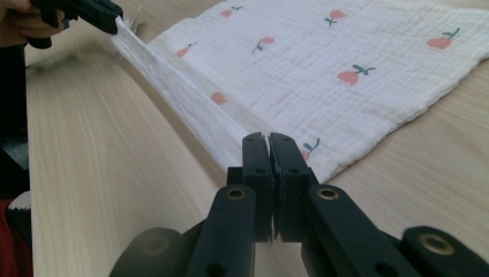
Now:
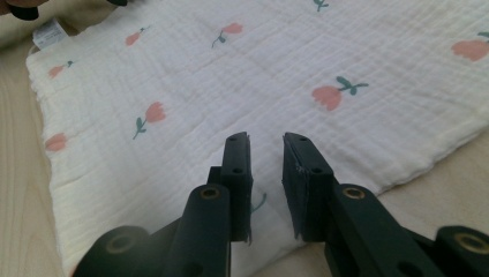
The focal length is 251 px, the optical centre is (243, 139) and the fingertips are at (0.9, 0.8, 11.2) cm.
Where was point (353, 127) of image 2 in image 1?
[370, 93]
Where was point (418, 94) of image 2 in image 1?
[409, 70]
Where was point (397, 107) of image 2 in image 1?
[397, 79]
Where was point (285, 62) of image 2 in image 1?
[312, 59]
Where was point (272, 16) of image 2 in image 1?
[296, 31]
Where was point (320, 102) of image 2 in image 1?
[344, 80]
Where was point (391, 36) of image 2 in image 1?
[385, 38]
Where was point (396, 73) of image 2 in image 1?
[393, 60]
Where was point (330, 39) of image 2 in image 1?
[342, 43]
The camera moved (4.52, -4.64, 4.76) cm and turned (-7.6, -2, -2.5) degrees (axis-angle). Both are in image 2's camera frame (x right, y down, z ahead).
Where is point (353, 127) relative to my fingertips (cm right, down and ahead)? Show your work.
Match in image 1: (370, 93)
Lens distortion: small
Without the rotation = (370, 93) rotated by (7.6, 2, 2.5) degrees = (388, 62)
Parallax in y = 62 - 127 = -65 px
Pixels from centre = 62 - 139 = -77 px
Depth = (focal length * move down - pixels from centre * move ahead) / parallax = (251 * (-4.64) - (-77) * 4.76) / (-65) = (-1164.64 - (-366.52)) / (-65) = -798.12 / (-65) = 12.3 cm
Right of the camera = (x - centre x) * depth / focal length = (353 - 243) * 12.3 / 251 = 5.4 cm
Down from the camera = (y - centre y) * depth / focal length = (127 - 139) * 12.3 / 251 = -0.6 cm
Offset = (right, down, depth) - fingertips = (5.4, -0.6, 12.3) - (0.9, 0.8, 11.2) = (4.5, -1.4, 1.1) cm
Is that point where the fingertips would close? maybe
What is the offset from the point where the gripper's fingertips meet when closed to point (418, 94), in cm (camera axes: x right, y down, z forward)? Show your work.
Match in image 1: (409, 70)
Lens distortion: small
Without the rotation = (409, 70) rotated by (7.6, 2, 2.5) degrees = (434, 39)
Parallax in y = 39 - 94 = -55 px
Pixels from centre = 39 - 139 = -100 px
Depth = (focal length * move down - pixels from centre * move ahead) / parallax = (251 * (-4.64) - (-100) * 4.76) / (-55) = (-1164.64 - (-476)) / (-55) = -688.64 / (-55) = 12.5 cm
Right of the camera = (x - centre x) * depth / focal length = (418 - 243) * 12.5 / 251 = 8.7 cm
Down from the camera = (y - centre y) * depth / focal length = (94 - 139) * 12.5 / 251 = -2.2 cm
Offset = (right, down, depth) - fingertips = (8.7, -2.2, 12.5) - (0.9, 0.8, 11.2) = (7.8, -3.0, 1.3) cm
Is that point where the fingertips would close? no
